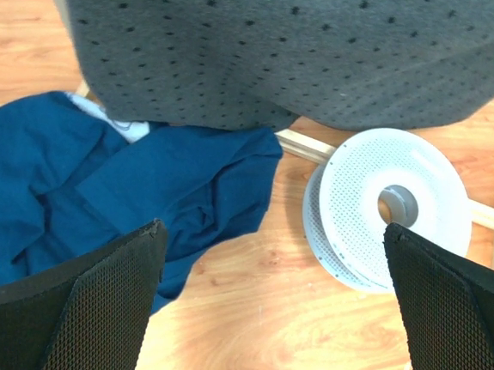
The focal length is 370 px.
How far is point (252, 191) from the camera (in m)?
0.45
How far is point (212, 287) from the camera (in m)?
0.43
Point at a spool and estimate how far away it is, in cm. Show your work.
Location: (385, 170)
Endpoints: (310, 245), (456, 171)
Apparent size = sqrt((456 - 310)^2 + (245 - 171)^2) = 164 px
True size ≈ 20.9 cm
Depth = focal length * true size / apparent size = 370 * 20.9 / 164 = 47.2 cm
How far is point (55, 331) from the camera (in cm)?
7.4
